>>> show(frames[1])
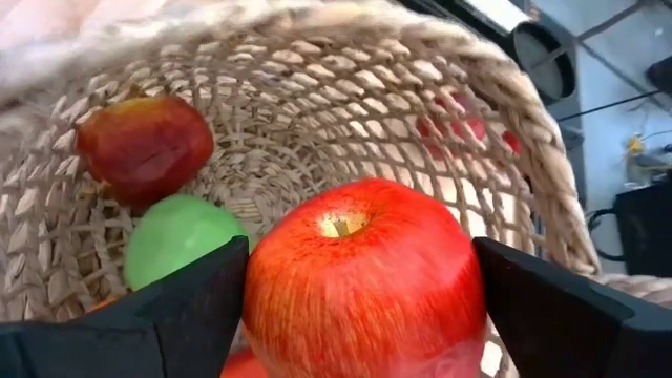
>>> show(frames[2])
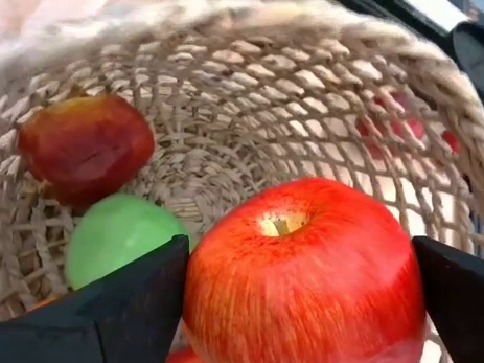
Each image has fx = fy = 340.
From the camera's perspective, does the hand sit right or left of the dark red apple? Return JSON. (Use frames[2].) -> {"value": "right"}
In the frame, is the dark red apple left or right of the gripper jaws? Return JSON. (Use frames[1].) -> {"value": "left"}
